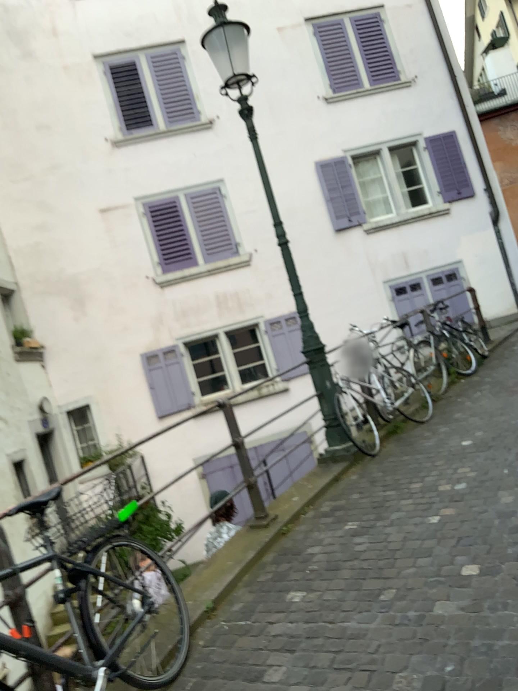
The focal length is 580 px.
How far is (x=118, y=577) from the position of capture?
269 cm

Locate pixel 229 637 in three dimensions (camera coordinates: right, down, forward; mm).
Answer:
(-150, 1440, 2842)

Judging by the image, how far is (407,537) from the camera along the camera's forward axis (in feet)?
10.9

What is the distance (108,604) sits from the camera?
8.44 feet

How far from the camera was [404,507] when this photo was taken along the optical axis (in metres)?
3.77

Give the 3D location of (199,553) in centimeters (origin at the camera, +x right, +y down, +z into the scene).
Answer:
(-41, 142, 392)

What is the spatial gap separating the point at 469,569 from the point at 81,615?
1795mm

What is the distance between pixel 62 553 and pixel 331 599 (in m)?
1.33

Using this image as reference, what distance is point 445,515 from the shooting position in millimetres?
3463

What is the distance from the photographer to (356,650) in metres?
2.44

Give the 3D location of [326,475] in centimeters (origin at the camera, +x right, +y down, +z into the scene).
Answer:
(57, 112, 495)

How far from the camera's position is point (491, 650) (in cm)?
221

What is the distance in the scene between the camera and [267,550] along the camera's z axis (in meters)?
3.72

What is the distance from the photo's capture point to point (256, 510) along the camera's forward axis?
13.9ft
